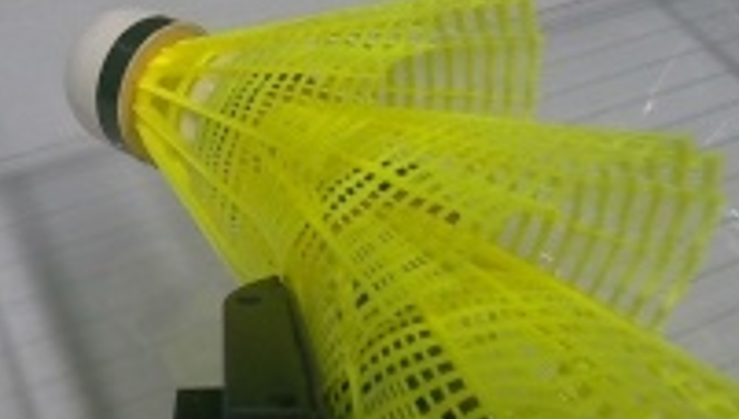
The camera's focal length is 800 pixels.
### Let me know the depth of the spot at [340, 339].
3.4 inches

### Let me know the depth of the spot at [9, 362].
6.1 inches

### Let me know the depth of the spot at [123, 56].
5.4 inches

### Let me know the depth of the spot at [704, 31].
10.3 inches

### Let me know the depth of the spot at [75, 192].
7.3 inches

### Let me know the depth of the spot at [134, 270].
6.9 inches

